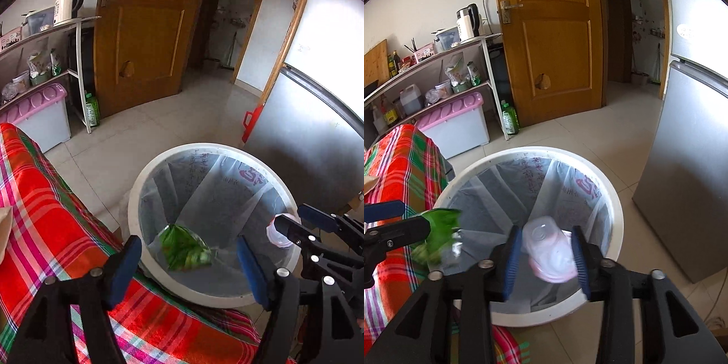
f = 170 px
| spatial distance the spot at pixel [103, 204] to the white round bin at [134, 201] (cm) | 58.1 |
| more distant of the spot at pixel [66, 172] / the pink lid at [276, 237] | spot at pixel [66, 172] |
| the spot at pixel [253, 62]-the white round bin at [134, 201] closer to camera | white round bin at [134, 201] |
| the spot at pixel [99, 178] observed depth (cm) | 77.2 |
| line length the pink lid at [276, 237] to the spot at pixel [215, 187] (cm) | 17.0 |
